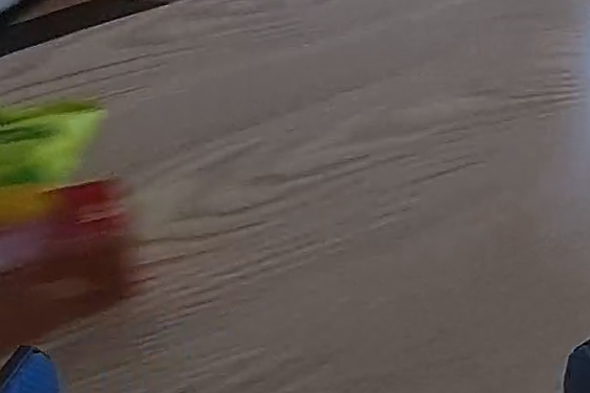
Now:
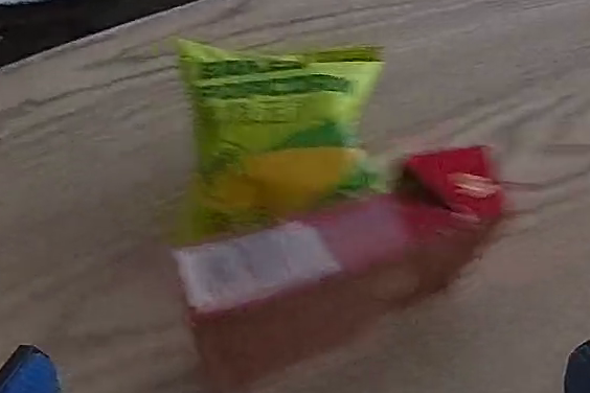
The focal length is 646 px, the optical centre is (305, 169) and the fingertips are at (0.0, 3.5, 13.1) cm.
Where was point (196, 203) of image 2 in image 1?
out of view
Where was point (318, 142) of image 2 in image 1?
[22, 180]
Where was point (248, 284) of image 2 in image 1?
out of view
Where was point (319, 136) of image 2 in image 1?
[23, 175]
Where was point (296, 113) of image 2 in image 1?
[6, 158]
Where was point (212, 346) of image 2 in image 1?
out of view
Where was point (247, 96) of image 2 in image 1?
out of view
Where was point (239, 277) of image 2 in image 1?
out of view
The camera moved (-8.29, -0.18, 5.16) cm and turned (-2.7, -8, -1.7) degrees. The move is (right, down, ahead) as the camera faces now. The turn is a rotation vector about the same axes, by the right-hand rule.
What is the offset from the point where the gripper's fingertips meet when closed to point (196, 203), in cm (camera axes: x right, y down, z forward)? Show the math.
Match in image 1: out of view, so can't triangulate
Depth by eye ≈ 21.0 cm
Right of the camera = (x - centre x) * depth / focal length = (196 - 305) * 21.0 / 646 = -3.5 cm
Down from the camera = (y - centre y) * depth / focal length = (203 - 169) * 21.0 / 646 = 1.1 cm
From the fingertips = (right, down, depth) - fingertips = (-3.5, 1.1, 21.0) - (0.0, 3.5, 13.1) = (-3.5, -2.4, 7.9) cm
Would the fingertips close on that exact spot? no
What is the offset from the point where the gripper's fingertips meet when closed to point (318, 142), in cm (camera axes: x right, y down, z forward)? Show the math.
Match in image 1: (22, 180)
Lens distortion: too large to triangulate
Depth by eye ≈ 20.8 cm
Right of the camera = (x - centre x) * depth / focal length = (318 - 305) * 20.8 / 646 = 0.4 cm
Down from the camera = (y - centre y) * depth / focal length = (142 - 169) * 20.8 / 646 = -0.9 cm
From the fingertips = (right, down, depth) - fingertips = (0.4, -0.9, 20.8) - (0.0, 3.5, 13.1) = (0.4, -4.4, 7.7) cm
Would the fingertips close on that exact spot? no
